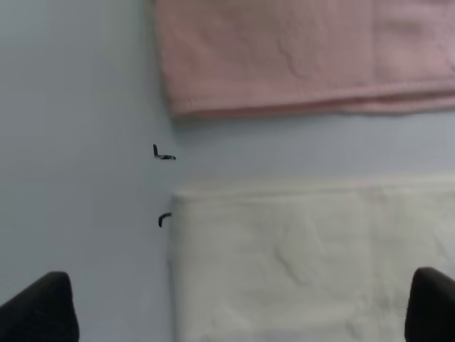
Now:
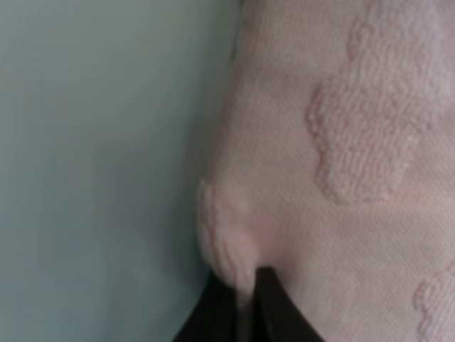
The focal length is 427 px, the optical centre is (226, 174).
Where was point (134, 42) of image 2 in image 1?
out of view
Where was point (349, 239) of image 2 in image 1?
[245, 32]
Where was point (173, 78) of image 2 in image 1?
out of view
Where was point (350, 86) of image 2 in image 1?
out of view
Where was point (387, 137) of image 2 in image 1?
out of view
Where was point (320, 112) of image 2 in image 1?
out of view
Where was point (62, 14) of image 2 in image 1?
out of view
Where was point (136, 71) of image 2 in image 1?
out of view
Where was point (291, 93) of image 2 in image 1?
out of view
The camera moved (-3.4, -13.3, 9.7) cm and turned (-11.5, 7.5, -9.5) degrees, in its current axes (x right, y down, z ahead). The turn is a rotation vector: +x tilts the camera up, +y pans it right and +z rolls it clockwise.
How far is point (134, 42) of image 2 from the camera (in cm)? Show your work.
Same point in image 1: out of view, so can't triangulate
Estimated depth ≈ 9.7 cm
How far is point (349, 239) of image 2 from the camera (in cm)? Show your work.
Same point in image 1: (245, 32)
Lens distortion: small
Corrected for the turn = (245, 32) rotated by (11.5, -7.5, 9.5) degrees = (221, -70)
Disparity in y = -70 - 239 = -309 px
Pixels from centre = -70 - 174 = -244 px
Depth = (focal length × move down - pixels from centre × move ahead) / disparity = (427 × (-13.3) - (-244) × 9.7) / (-309) = (-5679.1 - (-2366.8)) / (-309) = -3312.3 / (-309) = 10.7 cm
